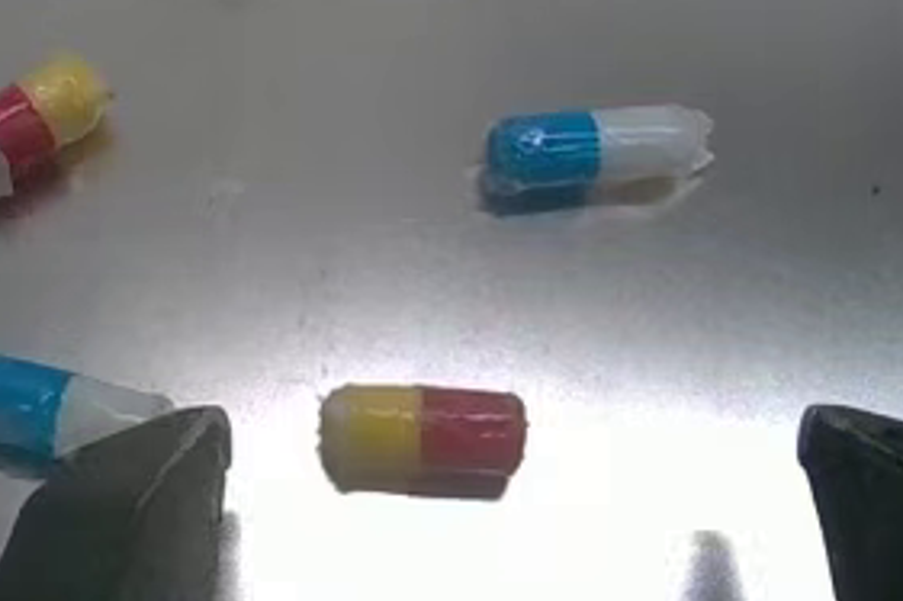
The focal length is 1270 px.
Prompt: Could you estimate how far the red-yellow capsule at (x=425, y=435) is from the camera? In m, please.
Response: About 0.112 metres from the camera.

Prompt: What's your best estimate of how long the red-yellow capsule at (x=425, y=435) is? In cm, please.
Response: That's around 1.8 centimetres.

